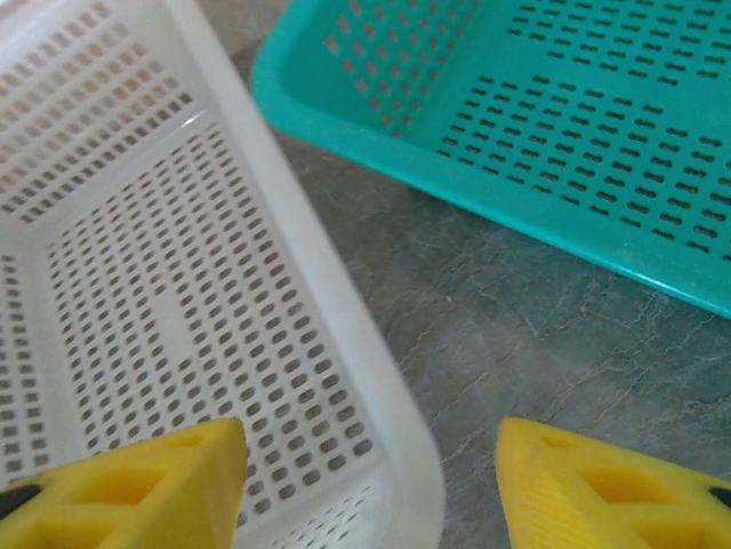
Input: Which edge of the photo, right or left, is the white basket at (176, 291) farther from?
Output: Right
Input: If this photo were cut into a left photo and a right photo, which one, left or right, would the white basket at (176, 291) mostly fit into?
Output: Left
